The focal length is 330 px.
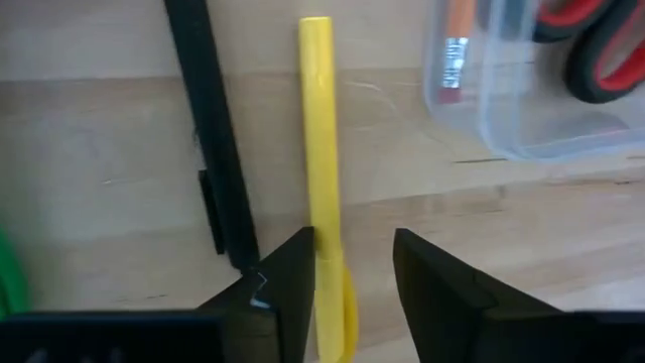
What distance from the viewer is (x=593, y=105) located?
0.446 feet

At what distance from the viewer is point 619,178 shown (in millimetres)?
160

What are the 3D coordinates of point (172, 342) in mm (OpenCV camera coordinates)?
(-17, 17, 35)

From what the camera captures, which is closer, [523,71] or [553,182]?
[523,71]

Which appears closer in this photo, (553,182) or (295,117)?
(295,117)

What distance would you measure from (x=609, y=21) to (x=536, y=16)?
0.025 metres

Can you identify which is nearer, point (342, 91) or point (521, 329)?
point (521, 329)

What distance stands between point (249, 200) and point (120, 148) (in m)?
0.042

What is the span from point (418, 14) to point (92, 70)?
96 mm

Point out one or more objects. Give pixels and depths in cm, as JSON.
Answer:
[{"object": "yellow pen", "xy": [320, 142], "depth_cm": 10.3}, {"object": "black pen", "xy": [214, 142], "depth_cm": 9.7}, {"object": "orange pencil", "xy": [459, 35], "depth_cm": 10.8}]

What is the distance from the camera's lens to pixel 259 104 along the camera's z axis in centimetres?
10.1

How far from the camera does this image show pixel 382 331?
0.532 ft

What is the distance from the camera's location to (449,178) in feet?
0.437

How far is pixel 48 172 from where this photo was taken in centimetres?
9.4

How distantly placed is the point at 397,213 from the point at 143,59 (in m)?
0.102

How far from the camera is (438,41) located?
0.353ft

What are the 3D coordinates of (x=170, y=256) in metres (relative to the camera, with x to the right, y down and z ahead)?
(-0.055, 0.025, 0.116)

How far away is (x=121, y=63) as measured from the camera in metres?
0.087
